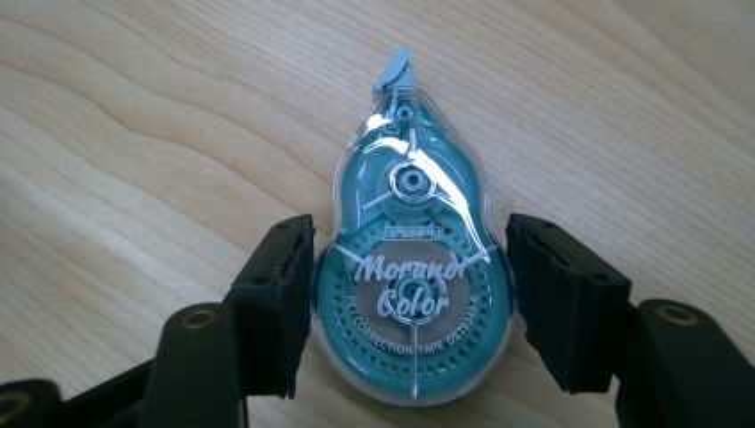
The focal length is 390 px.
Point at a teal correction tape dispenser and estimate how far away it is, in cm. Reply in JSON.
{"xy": [415, 312], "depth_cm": 8.3}
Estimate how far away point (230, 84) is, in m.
0.129
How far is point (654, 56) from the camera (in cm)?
12.9
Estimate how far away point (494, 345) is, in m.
0.084
